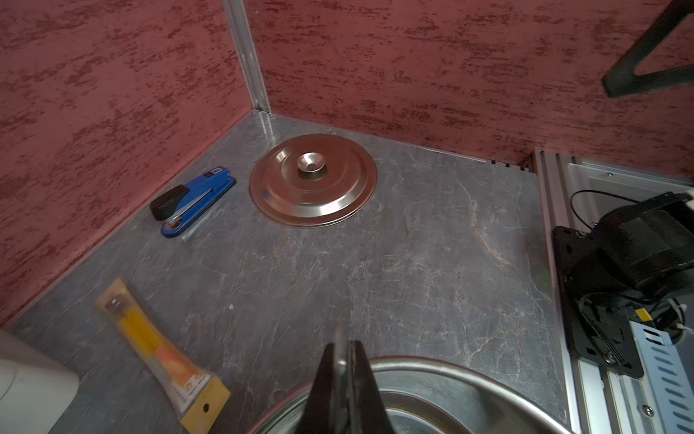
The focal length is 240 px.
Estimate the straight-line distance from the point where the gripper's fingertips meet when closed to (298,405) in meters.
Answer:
0.082

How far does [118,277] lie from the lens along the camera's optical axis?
36.9 centimetres

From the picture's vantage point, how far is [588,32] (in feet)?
1.300

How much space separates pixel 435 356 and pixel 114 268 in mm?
501

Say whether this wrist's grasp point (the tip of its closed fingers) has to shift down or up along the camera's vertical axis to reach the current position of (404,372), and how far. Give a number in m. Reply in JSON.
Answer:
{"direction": "down", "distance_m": 0.044}

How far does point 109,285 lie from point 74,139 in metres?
0.222

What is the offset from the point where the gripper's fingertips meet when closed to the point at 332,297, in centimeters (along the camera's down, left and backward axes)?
(6.1, 1.8, -26.1)

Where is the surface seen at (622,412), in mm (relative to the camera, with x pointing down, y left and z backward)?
(205, -308, -269)

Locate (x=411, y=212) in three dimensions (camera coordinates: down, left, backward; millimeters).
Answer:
(-6, -124, -450)

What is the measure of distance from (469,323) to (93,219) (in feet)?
2.088

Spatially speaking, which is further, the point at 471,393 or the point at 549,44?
the point at 549,44

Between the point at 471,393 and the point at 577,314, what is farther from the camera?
the point at 577,314

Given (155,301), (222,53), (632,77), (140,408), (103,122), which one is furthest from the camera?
(222,53)

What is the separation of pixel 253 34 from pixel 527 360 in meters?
0.813

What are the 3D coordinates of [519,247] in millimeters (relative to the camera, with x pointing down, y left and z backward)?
(49, -287, -399)

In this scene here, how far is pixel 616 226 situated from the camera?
262 millimetres

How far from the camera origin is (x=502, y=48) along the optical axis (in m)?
0.451

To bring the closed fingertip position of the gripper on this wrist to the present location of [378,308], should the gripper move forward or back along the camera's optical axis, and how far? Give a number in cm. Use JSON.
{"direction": "forward", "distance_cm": 24.9}

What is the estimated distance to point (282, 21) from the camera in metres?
0.565

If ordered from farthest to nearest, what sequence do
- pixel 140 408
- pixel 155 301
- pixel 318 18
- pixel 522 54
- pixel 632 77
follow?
pixel 318 18 > pixel 522 54 > pixel 155 301 > pixel 140 408 > pixel 632 77

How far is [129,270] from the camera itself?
0.391 metres

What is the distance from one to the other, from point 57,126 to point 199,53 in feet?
0.966

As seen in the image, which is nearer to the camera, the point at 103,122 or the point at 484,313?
the point at 484,313

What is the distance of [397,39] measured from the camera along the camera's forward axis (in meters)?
0.505

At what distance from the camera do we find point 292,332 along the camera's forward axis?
0.327m

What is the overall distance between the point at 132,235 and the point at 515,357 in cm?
61.8

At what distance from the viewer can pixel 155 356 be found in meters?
0.300
